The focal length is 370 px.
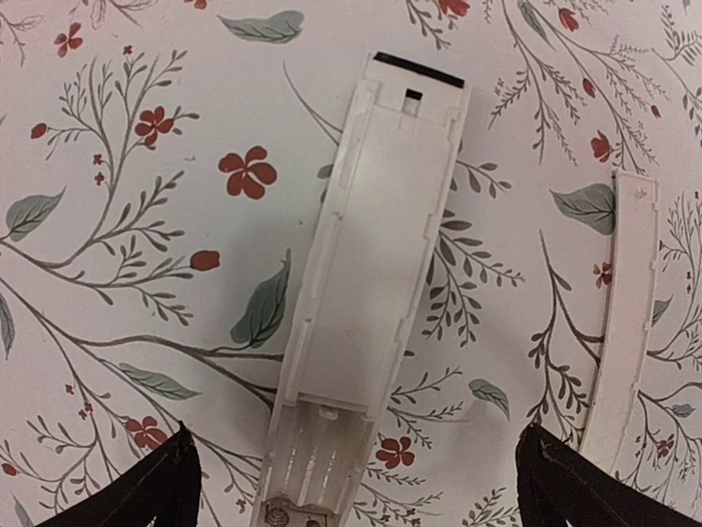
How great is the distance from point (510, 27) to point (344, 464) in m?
0.158

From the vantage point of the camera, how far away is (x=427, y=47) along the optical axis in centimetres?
10.9

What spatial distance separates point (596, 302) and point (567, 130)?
0.217 ft

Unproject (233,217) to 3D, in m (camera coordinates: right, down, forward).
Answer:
(-0.035, -0.013, 0.106)

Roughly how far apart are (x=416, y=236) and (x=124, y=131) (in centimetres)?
9.6

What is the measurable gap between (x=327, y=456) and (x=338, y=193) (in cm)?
7.3

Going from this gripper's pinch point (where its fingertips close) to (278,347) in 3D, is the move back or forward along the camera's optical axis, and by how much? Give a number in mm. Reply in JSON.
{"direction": "forward", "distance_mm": 17}

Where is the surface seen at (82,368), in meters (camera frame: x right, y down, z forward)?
(-0.094, 0.038, 0.104)

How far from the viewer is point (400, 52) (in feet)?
0.354

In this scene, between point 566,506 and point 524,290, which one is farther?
point 524,290

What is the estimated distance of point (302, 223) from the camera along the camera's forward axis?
4.29 inches

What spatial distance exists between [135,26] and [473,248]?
0.138 meters

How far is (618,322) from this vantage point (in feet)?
0.406

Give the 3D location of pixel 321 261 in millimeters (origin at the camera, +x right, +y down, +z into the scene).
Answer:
(-7, 0, 87)

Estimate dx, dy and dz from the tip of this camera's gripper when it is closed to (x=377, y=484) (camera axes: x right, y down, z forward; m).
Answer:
(0.008, 0.028, 0.025)

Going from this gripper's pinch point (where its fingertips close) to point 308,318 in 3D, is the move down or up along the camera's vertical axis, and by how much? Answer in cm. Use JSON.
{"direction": "up", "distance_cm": 3.9}

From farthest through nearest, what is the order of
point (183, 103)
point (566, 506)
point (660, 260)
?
point (660, 260) → point (183, 103) → point (566, 506)

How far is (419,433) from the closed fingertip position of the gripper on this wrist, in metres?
0.034

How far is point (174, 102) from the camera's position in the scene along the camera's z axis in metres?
0.101

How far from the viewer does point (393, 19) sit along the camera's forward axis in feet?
0.350

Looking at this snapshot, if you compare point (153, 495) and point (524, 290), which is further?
point (524, 290)

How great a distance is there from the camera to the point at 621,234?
12.0 centimetres

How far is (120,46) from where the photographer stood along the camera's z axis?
0.318ft

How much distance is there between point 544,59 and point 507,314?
95mm

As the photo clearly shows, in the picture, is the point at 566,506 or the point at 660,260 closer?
the point at 566,506

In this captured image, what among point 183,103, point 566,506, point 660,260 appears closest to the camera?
point 566,506

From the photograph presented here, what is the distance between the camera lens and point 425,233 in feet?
0.294
